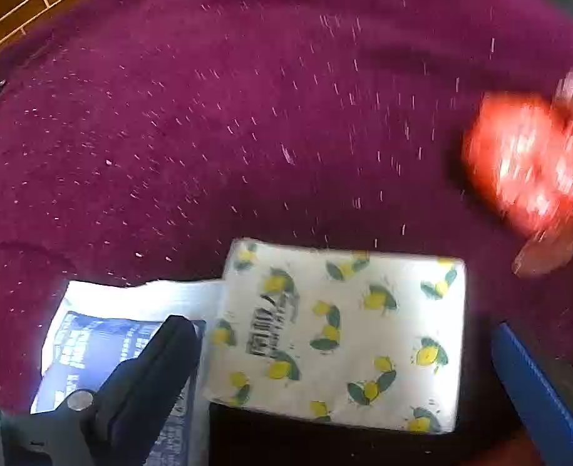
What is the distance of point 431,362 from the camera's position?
0.099 metres

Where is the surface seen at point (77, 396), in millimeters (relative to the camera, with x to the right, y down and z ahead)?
(-49, 38, 74)

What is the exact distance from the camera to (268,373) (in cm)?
10.8

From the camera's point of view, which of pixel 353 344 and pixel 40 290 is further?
pixel 40 290

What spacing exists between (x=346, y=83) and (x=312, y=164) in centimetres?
5.9

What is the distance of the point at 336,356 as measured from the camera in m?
0.106

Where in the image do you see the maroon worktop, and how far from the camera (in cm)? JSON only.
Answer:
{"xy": [257, 80], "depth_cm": 21.0}

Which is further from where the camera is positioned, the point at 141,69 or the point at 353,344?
the point at 141,69

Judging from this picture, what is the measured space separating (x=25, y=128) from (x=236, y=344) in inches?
10.13

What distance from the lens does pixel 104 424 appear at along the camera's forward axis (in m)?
0.067

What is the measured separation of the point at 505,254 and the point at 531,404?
7.1cm

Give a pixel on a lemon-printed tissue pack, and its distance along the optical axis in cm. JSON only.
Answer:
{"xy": [344, 334], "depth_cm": 10.9}

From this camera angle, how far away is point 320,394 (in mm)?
102

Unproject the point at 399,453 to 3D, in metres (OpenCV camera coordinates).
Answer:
(0.033, 0.071, 0.104)

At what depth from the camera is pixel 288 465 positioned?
0.357 feet

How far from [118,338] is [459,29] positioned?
25.0 cm

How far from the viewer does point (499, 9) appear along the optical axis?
208 mm

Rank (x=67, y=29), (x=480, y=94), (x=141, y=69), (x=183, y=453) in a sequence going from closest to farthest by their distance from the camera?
(x=183, y=453), (x=480, y=94), (x=141, y=69), (x=67, y=29)

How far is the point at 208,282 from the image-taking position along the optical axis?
140 mm
